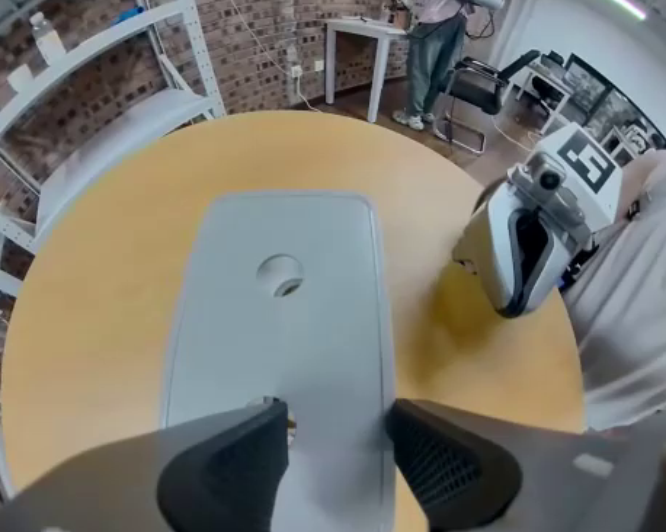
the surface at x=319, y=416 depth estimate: 87 millimeters
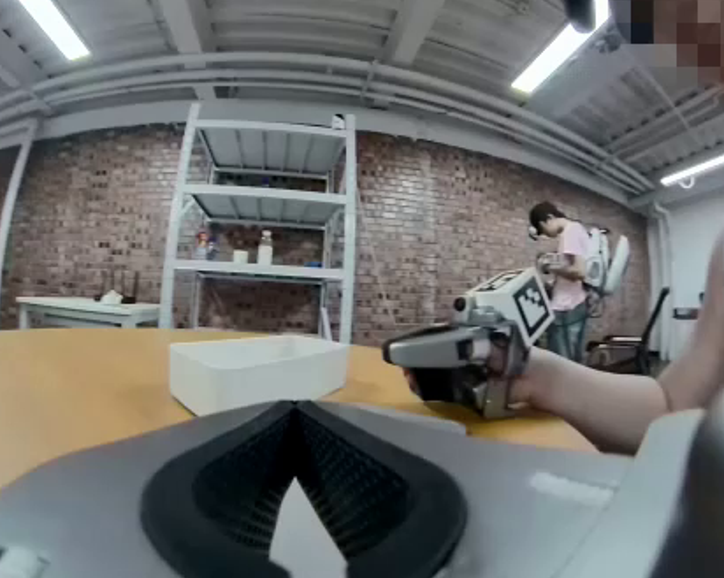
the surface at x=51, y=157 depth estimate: 1203 millimeters
